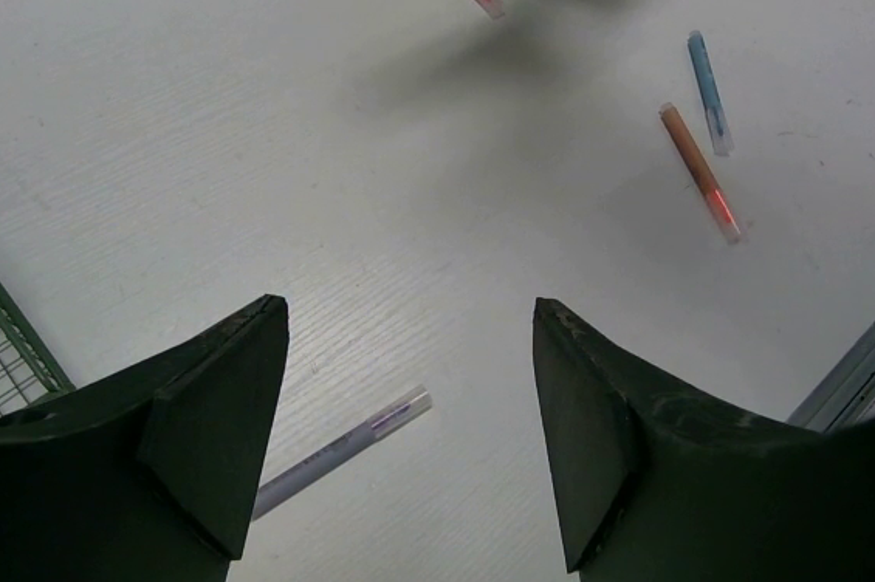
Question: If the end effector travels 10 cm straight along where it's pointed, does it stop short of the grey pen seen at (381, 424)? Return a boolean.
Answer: False

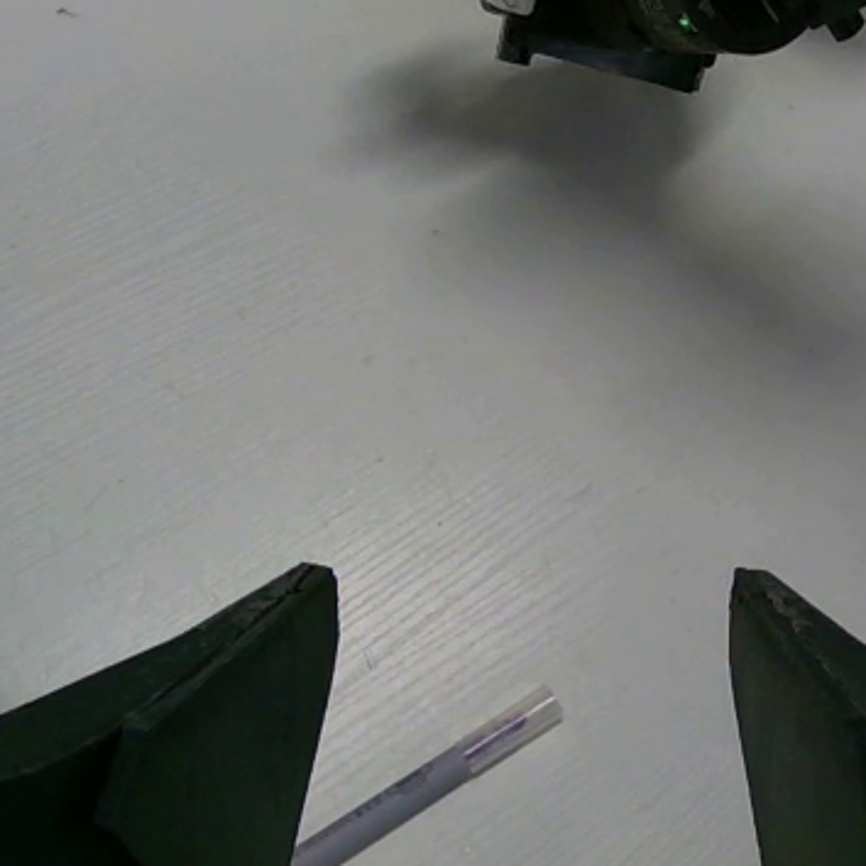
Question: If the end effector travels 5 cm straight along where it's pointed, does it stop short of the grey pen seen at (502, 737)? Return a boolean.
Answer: True

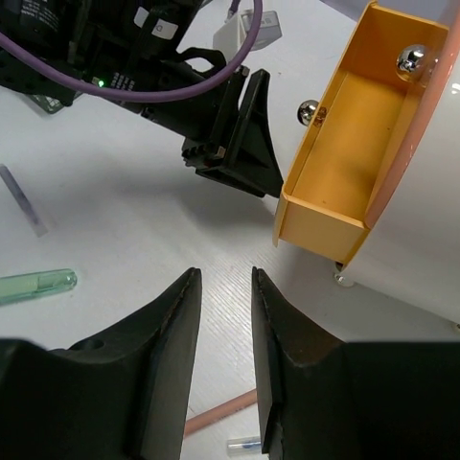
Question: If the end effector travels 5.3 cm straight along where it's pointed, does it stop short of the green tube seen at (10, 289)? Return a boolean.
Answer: True

